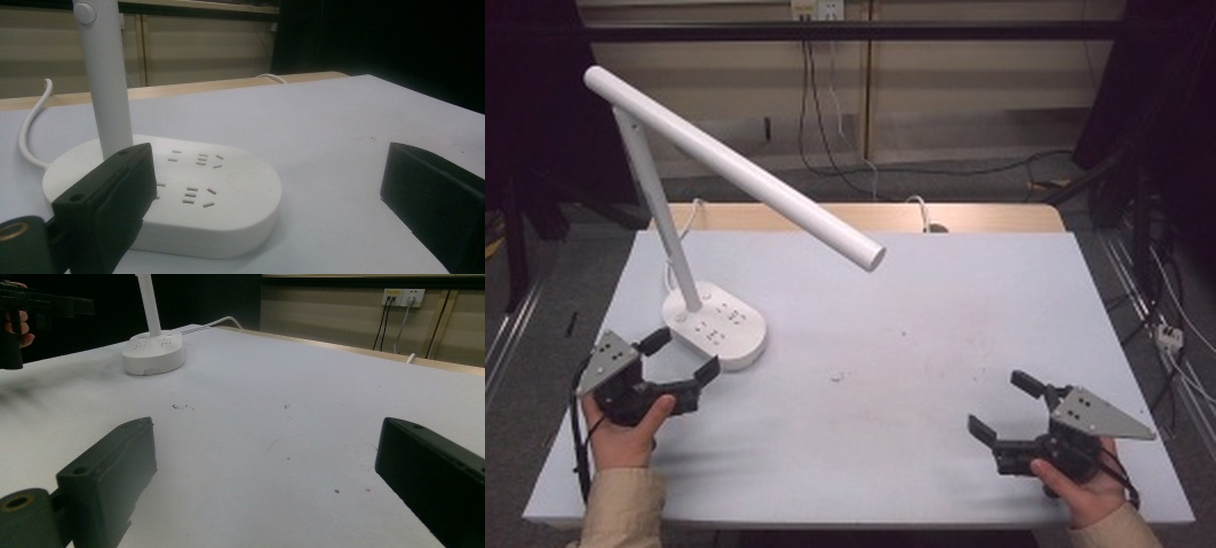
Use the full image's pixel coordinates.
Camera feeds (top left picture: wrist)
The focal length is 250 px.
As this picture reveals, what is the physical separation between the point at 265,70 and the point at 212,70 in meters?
0.434

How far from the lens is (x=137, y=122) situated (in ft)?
1.045

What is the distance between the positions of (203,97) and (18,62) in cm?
116.2

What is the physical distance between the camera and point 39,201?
0.651 feet

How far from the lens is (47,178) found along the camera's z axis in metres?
0.177

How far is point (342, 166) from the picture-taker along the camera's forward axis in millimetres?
282

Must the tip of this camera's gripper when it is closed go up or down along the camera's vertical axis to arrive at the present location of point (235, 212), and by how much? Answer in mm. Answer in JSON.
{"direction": "down", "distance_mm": 44}

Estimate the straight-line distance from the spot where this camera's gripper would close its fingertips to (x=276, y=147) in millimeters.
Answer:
190

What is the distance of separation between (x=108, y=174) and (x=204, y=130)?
0.251 m

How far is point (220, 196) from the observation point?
0.595 ft

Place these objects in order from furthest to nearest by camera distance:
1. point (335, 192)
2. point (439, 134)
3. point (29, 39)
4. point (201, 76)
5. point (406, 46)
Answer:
1. point (201, 76)
2. point (29, 39)
3. point (406, 46)
4. point (439, 134)
5. point (335, 192)

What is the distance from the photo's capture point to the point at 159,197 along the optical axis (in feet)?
0.567

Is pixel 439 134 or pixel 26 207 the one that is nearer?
pixel 26 207

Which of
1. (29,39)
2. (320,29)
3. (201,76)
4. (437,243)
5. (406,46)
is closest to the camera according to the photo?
(437,243)

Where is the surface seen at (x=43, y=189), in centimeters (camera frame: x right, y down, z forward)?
(-13.6, 3.6, 16.9)

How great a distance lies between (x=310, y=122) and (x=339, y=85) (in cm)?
23.5

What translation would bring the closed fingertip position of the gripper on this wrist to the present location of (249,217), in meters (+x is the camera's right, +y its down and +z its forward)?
(-0.005, 0.047, 0.054)

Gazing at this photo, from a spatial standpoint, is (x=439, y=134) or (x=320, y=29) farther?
(x=320, y=29)

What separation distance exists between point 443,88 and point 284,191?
0.872 metres

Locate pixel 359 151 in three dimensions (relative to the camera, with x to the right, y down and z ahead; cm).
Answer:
(14.9, 1.8, 31.6)

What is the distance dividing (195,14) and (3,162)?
4.159ft

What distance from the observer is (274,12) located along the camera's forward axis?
1531mm

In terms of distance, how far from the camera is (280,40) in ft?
5.256

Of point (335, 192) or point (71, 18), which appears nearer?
point (335, 192)

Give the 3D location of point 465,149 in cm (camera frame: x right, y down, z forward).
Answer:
(32.0, 1.7, 35.5)

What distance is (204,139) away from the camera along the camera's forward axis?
29.7cm

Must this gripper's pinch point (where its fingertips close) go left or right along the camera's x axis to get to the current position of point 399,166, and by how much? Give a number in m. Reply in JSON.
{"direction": "right", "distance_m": 0.041}
